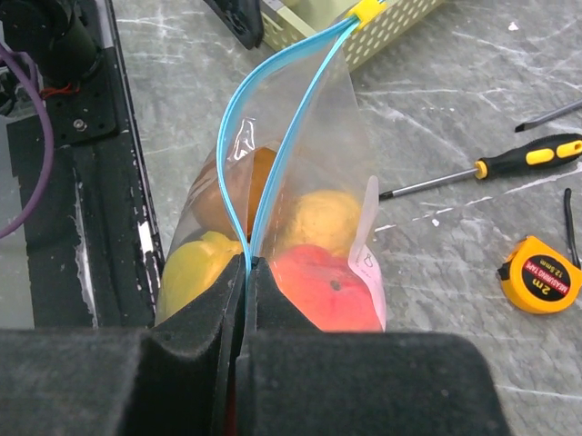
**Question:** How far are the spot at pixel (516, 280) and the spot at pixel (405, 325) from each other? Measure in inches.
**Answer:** 4

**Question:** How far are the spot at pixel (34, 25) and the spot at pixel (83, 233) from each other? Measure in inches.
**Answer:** 7

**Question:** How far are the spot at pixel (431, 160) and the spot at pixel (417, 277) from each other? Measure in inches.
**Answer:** 5

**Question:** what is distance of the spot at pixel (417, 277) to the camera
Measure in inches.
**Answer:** 14

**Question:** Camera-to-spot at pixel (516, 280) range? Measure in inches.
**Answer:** 14

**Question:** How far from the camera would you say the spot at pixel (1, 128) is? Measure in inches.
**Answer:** 16

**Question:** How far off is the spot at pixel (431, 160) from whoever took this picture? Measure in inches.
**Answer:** 16

